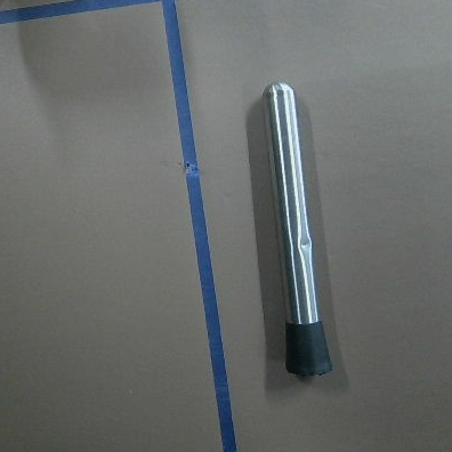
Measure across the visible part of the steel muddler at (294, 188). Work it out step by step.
Physical size ≈ 20.7 cm
Edge pixels: (287, 85), (309, 376)
Size in pixels = √((309 - 287)² + (376 - 85)²) = 292 px
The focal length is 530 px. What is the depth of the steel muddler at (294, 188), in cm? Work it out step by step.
Distance = focal length · physical size / size in pixels = 530 · 20.7 / 292 = 37.6 cm
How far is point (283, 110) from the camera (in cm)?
38.1
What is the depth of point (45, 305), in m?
0.396
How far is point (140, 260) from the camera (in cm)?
39.6
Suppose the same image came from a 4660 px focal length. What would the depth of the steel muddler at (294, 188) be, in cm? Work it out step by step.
Distance = focal length · physical size / size in pixels = 4660 · 20.7 / 292 = 330.3 cm
